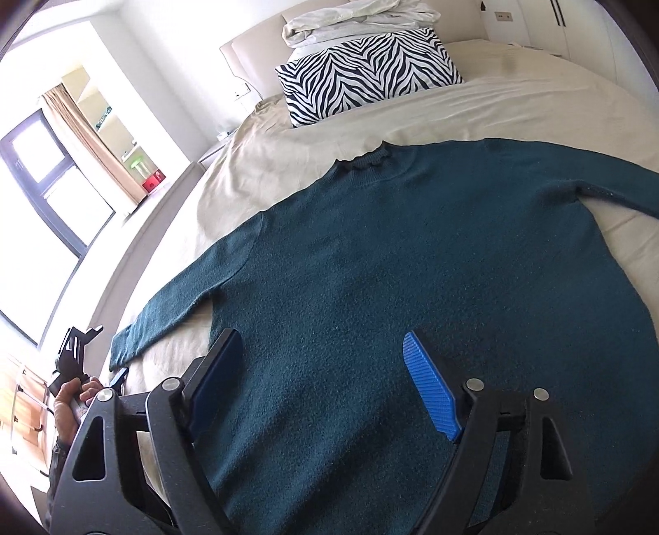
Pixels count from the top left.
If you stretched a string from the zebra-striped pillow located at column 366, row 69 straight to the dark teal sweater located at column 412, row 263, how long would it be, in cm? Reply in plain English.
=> Straight-line distance, the zebra-striped pillow located at column 366, row 69 to the dark teal sweater located at column 412, row 263: 71.5 cm.
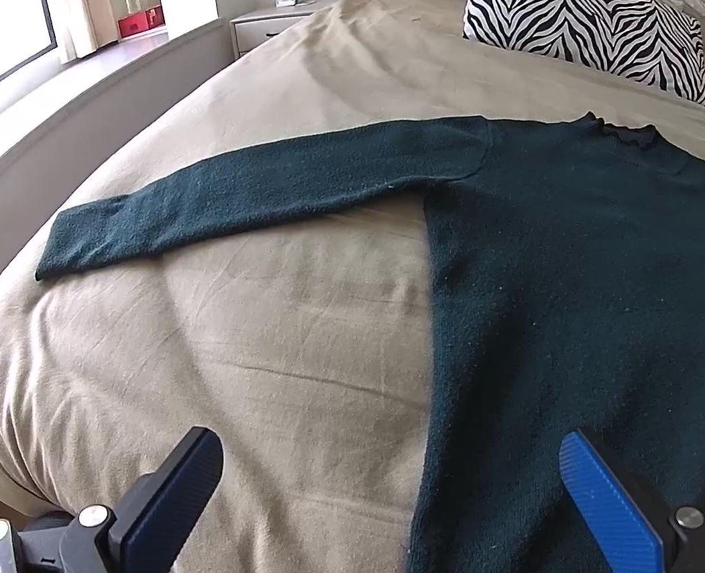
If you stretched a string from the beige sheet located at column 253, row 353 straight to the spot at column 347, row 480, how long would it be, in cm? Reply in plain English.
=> Straight-line distance, the beige sheet located at column 253, row 353 to the spot at column 347, row 480: 9.1 cm.
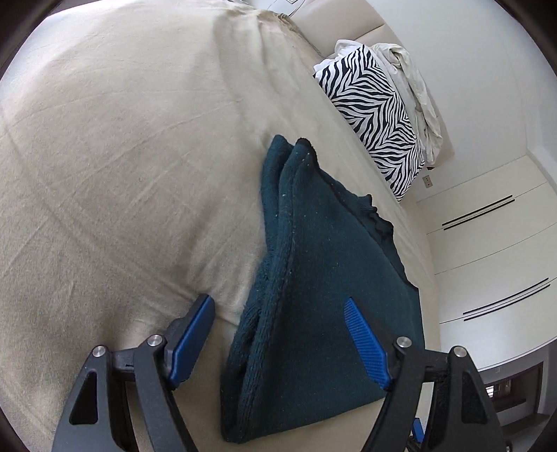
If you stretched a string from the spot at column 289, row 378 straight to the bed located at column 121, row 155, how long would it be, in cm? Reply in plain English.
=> Straight-line distance, the spot at column 289, row 378 to the bed located at column 121, row 155: 16.9 cm.
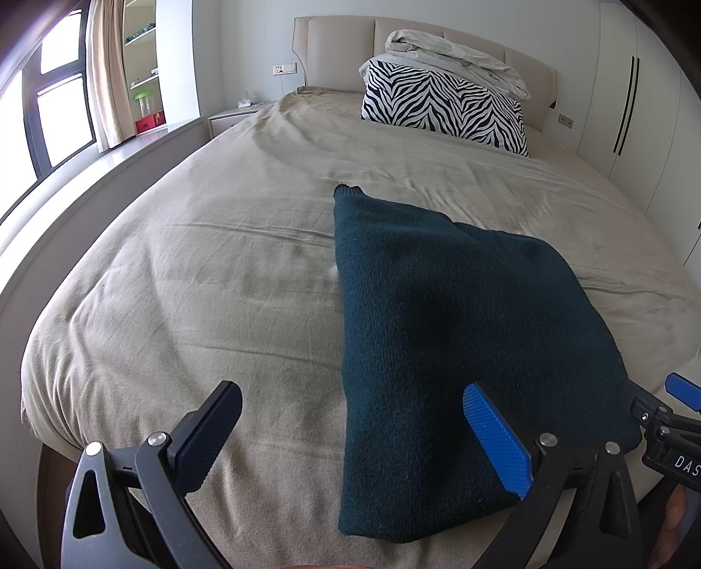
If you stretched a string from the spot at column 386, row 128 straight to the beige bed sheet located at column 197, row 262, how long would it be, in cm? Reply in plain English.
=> Straight-line distance, the spot at column 386, row 128 to the beige bed sheet located at column 197, row 262: 64.3 cm.
